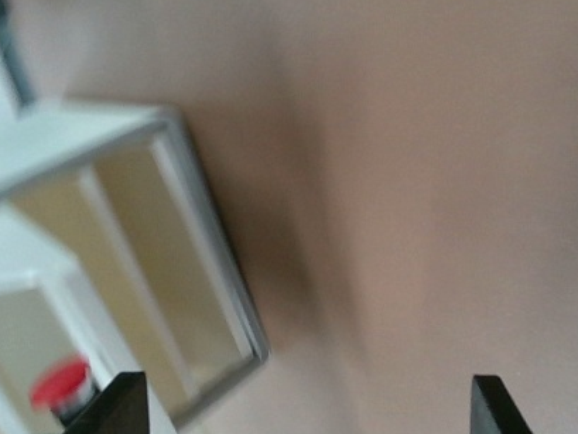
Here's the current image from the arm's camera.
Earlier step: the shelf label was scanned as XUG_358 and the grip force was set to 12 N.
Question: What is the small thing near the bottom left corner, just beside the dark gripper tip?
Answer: It looks like a small dark container with a red cap.

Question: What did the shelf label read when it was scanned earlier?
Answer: The shelf label read XUG_358.

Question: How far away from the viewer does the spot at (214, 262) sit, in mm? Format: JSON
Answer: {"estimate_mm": 529}

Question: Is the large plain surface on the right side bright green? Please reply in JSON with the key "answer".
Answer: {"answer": "no"}

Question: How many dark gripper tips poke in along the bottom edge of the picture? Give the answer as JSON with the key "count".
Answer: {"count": 2}

